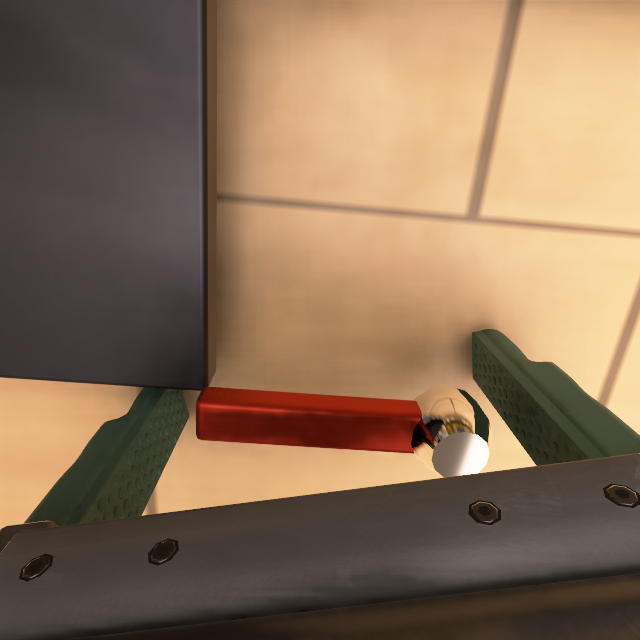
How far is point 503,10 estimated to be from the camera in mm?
123

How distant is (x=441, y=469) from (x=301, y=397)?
4.4 centimetres

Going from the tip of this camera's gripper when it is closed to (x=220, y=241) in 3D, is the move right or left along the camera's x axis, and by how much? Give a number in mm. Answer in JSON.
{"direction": "left", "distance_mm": 36}

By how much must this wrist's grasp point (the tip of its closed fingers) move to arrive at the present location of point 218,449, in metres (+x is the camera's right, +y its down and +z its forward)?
(-0.044, 0.032, 0.011)

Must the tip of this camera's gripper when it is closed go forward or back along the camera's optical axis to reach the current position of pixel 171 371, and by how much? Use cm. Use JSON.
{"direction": "back", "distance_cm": 2.9}

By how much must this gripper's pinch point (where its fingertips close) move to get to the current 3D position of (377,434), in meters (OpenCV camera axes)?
(0.015, 0.012, -0.039)

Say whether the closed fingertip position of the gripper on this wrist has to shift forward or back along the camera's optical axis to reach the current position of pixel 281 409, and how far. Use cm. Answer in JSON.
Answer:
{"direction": "back", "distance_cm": 4.2}

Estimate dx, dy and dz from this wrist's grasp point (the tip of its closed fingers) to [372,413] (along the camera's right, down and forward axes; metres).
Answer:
(0.013, 0.006, -0.040)

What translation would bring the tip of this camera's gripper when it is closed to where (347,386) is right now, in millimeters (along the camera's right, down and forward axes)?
(8, 5, 2)

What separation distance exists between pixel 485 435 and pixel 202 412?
0.260 feet

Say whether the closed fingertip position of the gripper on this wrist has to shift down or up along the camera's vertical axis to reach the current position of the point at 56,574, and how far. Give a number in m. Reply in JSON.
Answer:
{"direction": "down", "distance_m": 0.018}

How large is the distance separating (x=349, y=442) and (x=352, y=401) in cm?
1.2

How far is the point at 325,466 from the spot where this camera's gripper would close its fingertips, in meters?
0.043

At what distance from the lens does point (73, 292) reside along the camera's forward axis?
0.124 meters

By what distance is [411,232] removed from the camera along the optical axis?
0.475 ft

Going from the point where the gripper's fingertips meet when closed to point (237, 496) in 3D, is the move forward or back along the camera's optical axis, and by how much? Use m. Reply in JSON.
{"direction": "forward", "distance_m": 0.019}

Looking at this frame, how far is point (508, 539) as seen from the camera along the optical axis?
6.0 centimetres

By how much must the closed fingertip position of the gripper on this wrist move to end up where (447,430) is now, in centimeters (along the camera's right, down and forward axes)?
(3.3, 0.9, -4.7)

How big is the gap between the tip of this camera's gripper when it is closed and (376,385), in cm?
2.0

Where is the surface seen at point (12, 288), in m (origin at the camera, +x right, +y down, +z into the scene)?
(-0.090, -0.009, 0.124)
